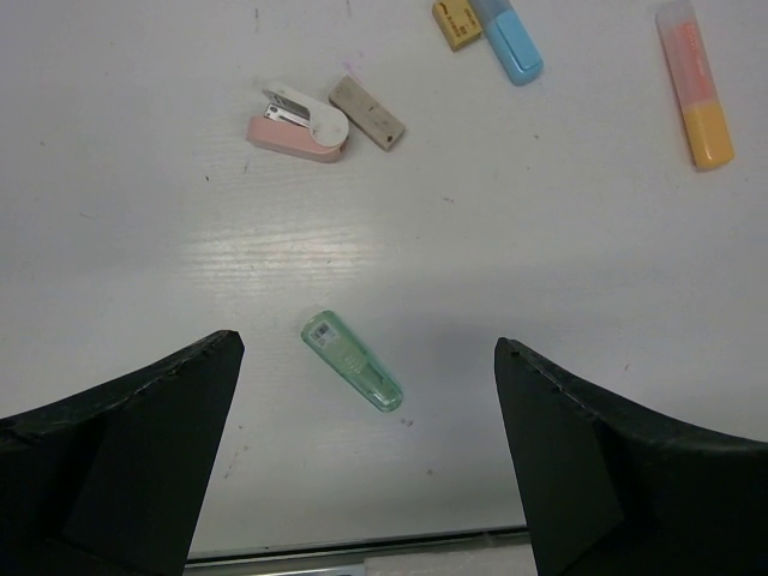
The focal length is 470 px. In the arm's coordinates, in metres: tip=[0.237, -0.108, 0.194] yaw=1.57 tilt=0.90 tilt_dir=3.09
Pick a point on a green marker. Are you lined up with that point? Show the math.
Green marker: at (327, 335)
Going straight down, the gripper lands at: (360, 318)
Offset right in the picture: about -0.023 m
Offset up in the picture: about -0.011 m
Picture right, in the arm's axes = (cos(yaw), sin(yaw)) = (cos(1.57), sin(1.57)) = (0.001, 1.000)
Picture up, in the arm's axes = (-sin(yaw), cos(yaw)) = (-1.000, 0.001)
Move = offset right * picture right + offset up * picture up = -0.023 * (0.001, 1.000) + (-0.011) * (-1.000, 0.001) = (0.011, -0.023) m
Goal = tip + move = (0.237, -0.108) + (0.011, -0.023) = (0.248, -0.131) m
Distance to move = sqrt(0.011^2 + (-0.023)^2) = 0.025 m
Lined up (within 0.02 m)? 0.025 >= 0.02, so no
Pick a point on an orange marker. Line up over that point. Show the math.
Orange marker: at (708, 135)
Going straight down, the gripper lands at: (360, 318)
Offset right in the picture: about 0.238 m
Offset up in the picture: about 0.129 m
Picture right, in the arm's axes = (cos(yaw), sin(yaw)) = (cos(1.57), sin(1.57)) = (0.001, 1.000)
Picture up, in the arm's axes = (-sin(yaw), cos(yaw)) = (-1.000, 0.001)
Move = offset right * picture right + offset up * picture up = 0.238 * (0.001, 1.000) + 0.129 * (-1.000, 0.001) = (-0.129, 0.238) m
Goal = tip + move = (0.237, -0.108) + (-0.129, 0.238) = (0.108, 0.130) m
Distance to move = sqrt((-0.129)^2 + 0.238^2) = 0.271 m
Lined up before moving (within 0.02 m)? 0.271 >= 0.02, so no
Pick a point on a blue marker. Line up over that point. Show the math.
Blue marker: at (516, 51)
Going straight down, the gripper lands at: (360, 318)
Offset right in the picture: about 0.103 m
Offset up in the picture: about 0.182 m
Picture right, in the arm's axes = (cos(yaw), sin(yaw)) = (cos(1.57), sin(1.57)) = (0.001, 1.000)
Picture up, in the arm's axes = (-sin(yaw), cos(yaw)) = (-1.000, 0.001)
Move = offset right * picture right + offset up * picture up = 0.103 * (0.001, 1.000) + 0.182 * (-1.000, 0.001) = (-0.182, 0.103) m
Goal = tip + move = (0.237, -0.108) + (-0.182, 0.103) = (0.055, -0.005) m
Distance to move = sqrt((-0.182)^2 + 0.103^2) = 0.209 m
Lined up before moving (within 0.02 m)? 0.209 >= 0.02, so no
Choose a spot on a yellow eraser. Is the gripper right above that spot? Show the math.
Yellow eraser: at (457, 21)
Going straight down, the gripper lands at: (360, 318)
Offset right in the picture: about 0.064 m
Offset up in the picture: about 0.203 m
Picture right, in the arm's axes = (cos(yaw), sin(yaw)) = (cos(1.57), sin(1.57)) = (0.001, 1.000)
Picture up, in the arm's axes = (-sin(yaw), cos(yaw)) = (-1.000, 0.001)
Move = offset right * picture right + offset up * picture up = 0.064 * (0.001, 1.000) + 0.203 * (-1.000, 0.001) = (-0.203, 0.064) m
Goal = tip + move = (0.237, -0.108) + (-0.203, 0.064) = (0.034, -0.044) m
Distance to move = sqrt((-0.203)^2 + 0.064^2) = 0.213 m
Lined up (within 0.02 m)? 0.213 >= 0.02, so no
